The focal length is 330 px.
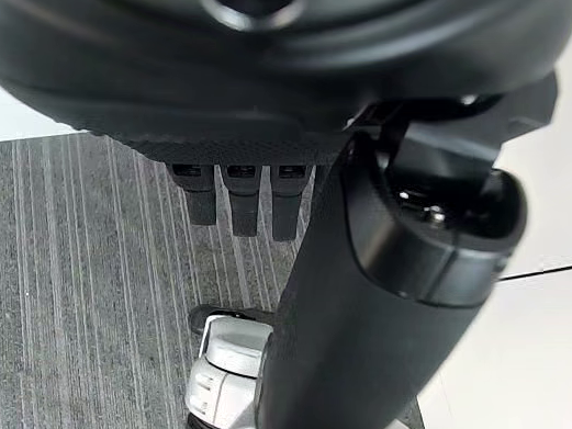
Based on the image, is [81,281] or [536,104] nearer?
[536,104]

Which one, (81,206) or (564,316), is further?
(81,206)

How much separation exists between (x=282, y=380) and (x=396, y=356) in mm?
35

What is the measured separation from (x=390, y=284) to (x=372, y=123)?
1.19 inches

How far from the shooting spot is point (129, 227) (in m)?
0.578

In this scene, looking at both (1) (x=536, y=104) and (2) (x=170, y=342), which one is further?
(2) (x=170, y=342)

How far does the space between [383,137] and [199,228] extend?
560 mm

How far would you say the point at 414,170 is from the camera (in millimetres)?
61

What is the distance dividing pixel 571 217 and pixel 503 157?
84mm

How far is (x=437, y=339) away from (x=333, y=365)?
0.023 m

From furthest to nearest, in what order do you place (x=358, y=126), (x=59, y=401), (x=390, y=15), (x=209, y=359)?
(x=59, y=401) → (x=209, y=359) → (x=358, y=126) → (x=390, y=15)

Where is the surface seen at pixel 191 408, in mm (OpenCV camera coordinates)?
(-75, 155, 264)

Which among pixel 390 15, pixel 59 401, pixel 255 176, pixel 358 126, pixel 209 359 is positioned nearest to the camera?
pixel 390 15

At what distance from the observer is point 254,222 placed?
182 millimetres

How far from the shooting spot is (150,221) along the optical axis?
0.586 m

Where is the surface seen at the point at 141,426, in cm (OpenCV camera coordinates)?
(-22.8, 33.2, 51.8)

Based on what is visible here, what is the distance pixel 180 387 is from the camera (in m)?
0.535

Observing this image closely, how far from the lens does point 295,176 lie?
0.400 feet

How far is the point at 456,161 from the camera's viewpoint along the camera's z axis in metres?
0.059

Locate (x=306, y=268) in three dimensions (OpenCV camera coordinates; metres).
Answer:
(0.004, 0.012, 0.073)

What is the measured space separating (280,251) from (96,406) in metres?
0.380

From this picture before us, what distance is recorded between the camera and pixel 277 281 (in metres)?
0.596

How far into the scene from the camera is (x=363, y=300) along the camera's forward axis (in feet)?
0.205
